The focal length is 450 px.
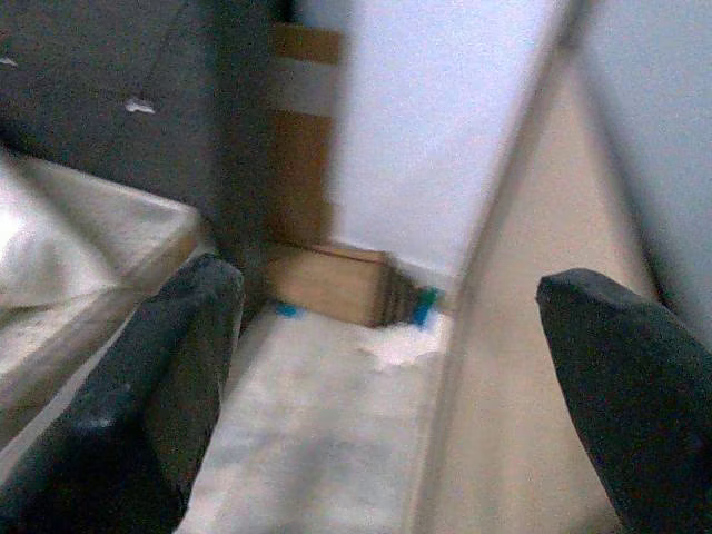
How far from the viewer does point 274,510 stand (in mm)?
827

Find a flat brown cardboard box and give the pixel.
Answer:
(328,284)

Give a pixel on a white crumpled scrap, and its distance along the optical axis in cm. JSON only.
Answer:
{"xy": [401, 345], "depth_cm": 114.5}

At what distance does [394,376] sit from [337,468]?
0.847 feet

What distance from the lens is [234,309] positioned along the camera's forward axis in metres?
0.094

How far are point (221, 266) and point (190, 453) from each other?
1.45 inches

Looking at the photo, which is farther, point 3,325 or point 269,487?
point 269,487

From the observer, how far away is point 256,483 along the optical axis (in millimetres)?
856

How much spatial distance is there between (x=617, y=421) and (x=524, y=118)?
3.221 feet

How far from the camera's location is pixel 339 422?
0.962 metres

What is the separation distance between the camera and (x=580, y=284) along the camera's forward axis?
0.088 meters

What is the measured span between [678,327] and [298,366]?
102.7 centimetres

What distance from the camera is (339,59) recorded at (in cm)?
100.6

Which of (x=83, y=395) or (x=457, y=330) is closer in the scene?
(x=83, y=395)

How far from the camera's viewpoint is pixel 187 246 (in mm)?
751

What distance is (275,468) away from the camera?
877mm

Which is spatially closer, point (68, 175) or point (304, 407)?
point (68, 175)

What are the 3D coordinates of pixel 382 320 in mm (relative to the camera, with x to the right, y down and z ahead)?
(65, 148, 1180)

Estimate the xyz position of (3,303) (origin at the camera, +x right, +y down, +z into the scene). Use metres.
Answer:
(-0.408, 0.044, 0.520)
